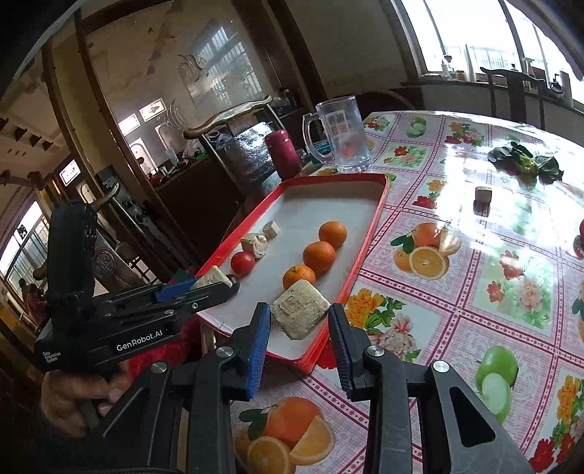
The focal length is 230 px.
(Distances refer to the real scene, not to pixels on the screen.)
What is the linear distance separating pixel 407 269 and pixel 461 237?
85 mm

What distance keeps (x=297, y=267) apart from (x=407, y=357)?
14.0 centimetres

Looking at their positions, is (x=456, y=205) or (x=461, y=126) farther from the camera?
(x=461, y=126)

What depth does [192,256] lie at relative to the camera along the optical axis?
126.0 centimetres

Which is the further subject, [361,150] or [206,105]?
[206,105]

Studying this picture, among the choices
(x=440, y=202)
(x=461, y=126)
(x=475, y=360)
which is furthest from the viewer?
(x=461, y=126)

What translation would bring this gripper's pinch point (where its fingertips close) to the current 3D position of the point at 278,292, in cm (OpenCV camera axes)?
(-2.4, 1.2, 12.7)

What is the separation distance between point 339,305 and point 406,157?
0.414 m

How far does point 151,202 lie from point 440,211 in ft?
4.105

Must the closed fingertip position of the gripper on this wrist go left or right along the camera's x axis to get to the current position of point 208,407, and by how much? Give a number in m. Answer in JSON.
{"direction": "left", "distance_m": 0.027}

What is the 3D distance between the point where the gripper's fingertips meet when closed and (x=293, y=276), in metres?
0.099

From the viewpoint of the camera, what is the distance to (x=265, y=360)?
7.80 inches

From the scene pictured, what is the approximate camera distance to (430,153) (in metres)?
0.373

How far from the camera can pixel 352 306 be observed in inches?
8.35

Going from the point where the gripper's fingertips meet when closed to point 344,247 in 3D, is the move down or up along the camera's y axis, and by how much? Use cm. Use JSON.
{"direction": "up", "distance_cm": 4.1}

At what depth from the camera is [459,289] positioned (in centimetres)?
17.4

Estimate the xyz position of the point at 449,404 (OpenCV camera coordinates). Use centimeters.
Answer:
(4.7, 4.8, 4.6)

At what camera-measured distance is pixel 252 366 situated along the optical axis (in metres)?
0.074

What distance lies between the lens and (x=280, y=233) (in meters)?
0.345

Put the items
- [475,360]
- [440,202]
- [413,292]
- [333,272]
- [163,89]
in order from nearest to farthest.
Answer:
[475,360]
[413,292]
[333,272]
[440,202]
[163,89]

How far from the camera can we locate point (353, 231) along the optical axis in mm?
291

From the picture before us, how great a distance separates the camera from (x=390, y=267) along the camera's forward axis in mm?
228

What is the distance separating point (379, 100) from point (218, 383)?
1.920 meters

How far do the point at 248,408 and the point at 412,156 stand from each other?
1.622ft

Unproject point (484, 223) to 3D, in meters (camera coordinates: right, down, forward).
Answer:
(0.239, -0.036, 0.213)

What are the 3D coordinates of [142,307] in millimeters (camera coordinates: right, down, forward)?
(-113, 41, 130)
